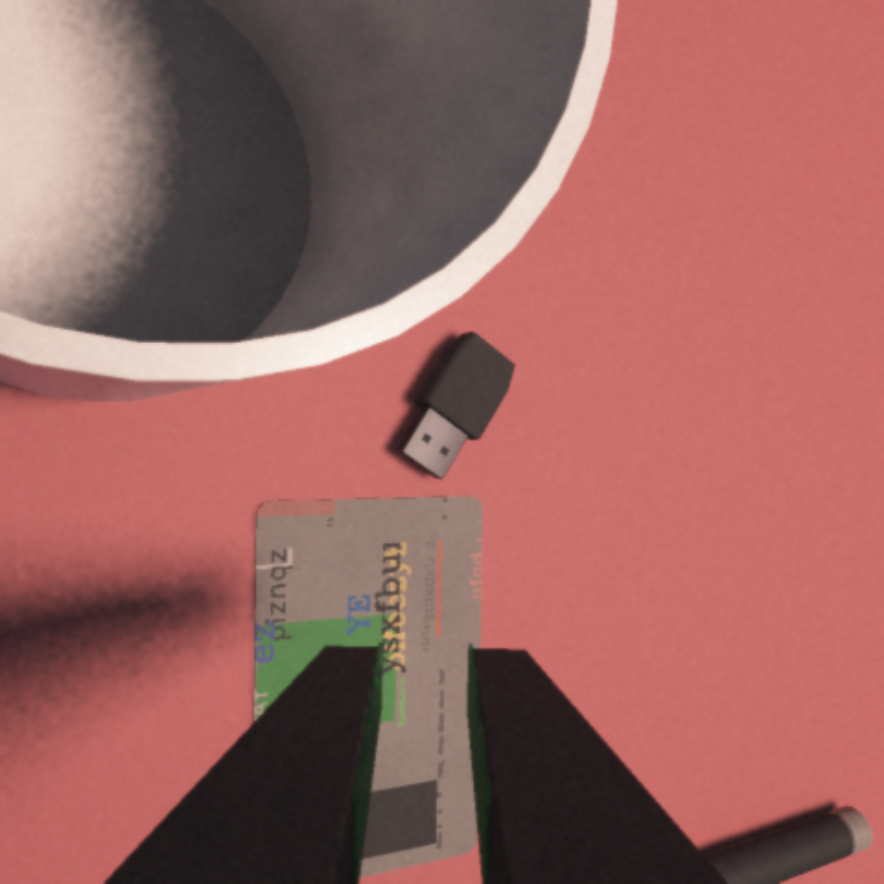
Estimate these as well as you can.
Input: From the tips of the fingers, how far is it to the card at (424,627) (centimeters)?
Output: 7.2 centimeters
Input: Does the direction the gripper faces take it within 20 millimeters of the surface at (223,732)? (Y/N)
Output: N
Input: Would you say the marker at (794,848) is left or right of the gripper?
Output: Right
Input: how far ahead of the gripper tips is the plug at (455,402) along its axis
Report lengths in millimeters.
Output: 70 millimeters
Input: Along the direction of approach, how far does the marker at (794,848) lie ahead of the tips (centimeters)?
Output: 9.6 centimeters
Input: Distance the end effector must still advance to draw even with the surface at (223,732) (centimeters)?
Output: 5.0 centimeters
